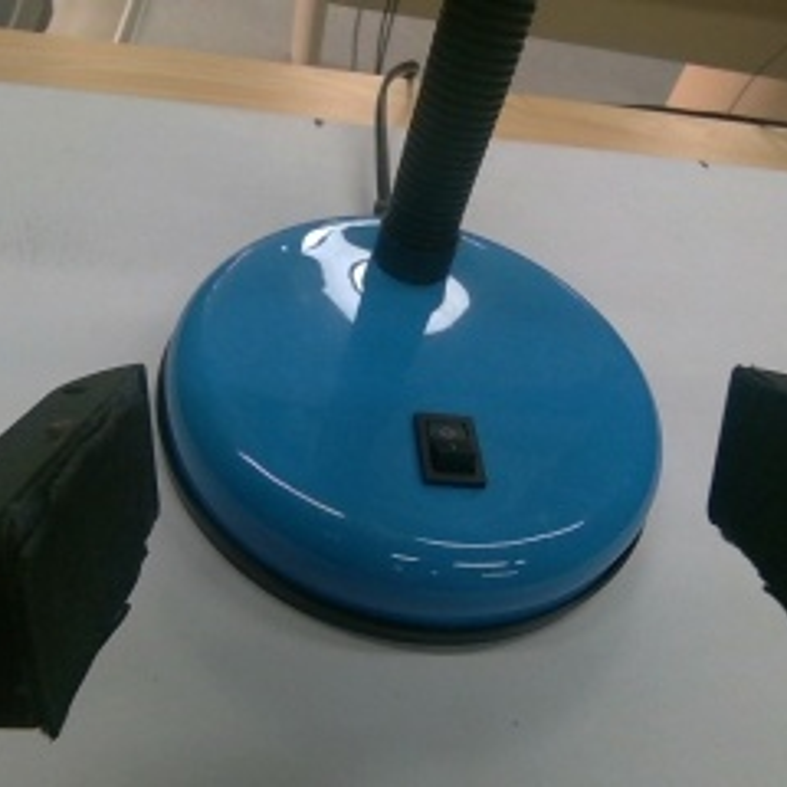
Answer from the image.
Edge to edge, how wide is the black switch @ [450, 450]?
0.5 inches
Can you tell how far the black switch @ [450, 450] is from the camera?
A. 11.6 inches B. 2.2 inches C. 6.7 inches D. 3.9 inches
C
